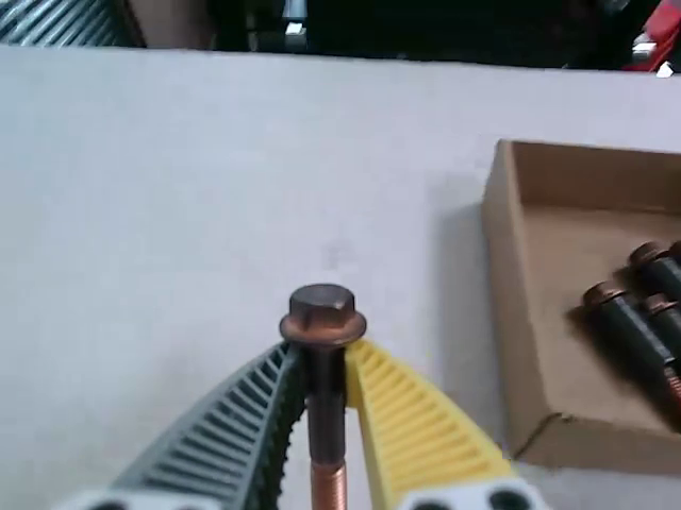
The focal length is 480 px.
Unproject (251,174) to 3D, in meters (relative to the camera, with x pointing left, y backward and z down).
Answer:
(0.056, -0.307, -0.054)

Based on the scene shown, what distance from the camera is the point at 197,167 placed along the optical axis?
1.019ft

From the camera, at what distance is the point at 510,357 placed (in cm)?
21.4

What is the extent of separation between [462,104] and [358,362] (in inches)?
11.72

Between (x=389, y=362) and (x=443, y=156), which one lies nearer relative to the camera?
(x=389, y=362)

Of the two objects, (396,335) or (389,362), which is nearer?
(389,362)

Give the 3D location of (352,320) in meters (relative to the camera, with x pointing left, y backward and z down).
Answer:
(-0.003, -0.119, 0.015)

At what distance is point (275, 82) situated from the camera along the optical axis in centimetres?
37.3

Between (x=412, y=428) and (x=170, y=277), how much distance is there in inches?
7.71

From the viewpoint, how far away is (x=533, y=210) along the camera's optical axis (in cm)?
29.0

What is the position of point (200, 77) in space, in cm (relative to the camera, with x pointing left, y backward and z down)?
(10.7, -37.1, -14.1)

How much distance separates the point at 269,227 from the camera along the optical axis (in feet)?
0.924

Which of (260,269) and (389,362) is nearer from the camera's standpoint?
(389,362)

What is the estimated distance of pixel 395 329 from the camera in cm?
24.5

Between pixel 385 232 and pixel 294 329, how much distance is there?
0.172 metres

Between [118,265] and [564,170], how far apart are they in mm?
251

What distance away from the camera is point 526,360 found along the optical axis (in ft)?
0.636

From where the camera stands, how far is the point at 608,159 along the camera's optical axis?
0.863 ft

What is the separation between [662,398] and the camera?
0.213m

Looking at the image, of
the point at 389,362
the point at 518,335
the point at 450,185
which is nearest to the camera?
the point at 389,362

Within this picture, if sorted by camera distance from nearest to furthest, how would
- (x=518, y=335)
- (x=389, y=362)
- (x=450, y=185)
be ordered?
(x=389, y=362) → (x=518, y=335) → (x=450, y=185)

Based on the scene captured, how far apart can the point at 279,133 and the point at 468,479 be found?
0.952 feet
